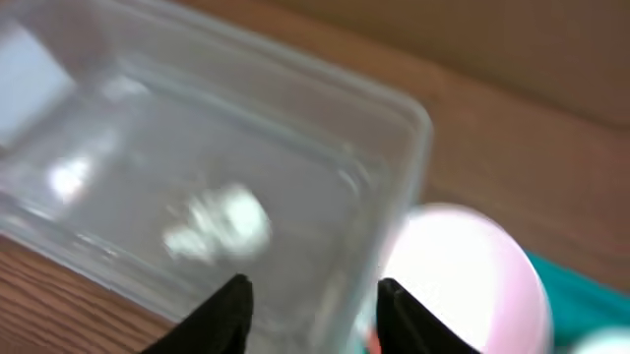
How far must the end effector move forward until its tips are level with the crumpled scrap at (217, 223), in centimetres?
Around 16 cm.
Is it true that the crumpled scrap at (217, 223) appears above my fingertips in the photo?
Yes.
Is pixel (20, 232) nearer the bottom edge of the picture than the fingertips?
No.
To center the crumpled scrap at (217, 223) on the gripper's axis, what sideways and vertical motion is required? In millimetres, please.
84 mm left; 83 mm down.
